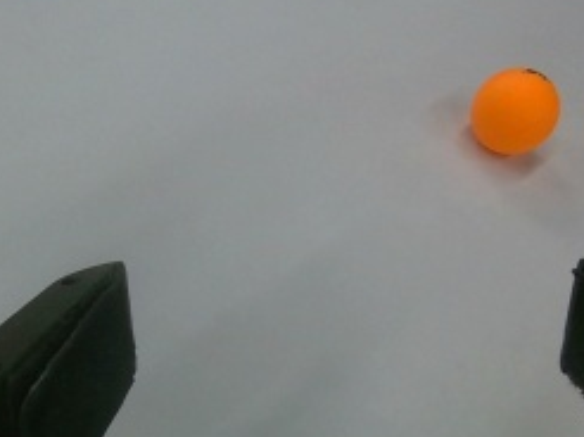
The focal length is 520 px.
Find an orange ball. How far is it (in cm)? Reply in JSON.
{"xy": [516, 105], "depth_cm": 23.1}
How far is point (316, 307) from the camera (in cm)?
19.6
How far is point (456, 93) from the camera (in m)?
0.282
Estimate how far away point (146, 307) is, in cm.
18.5
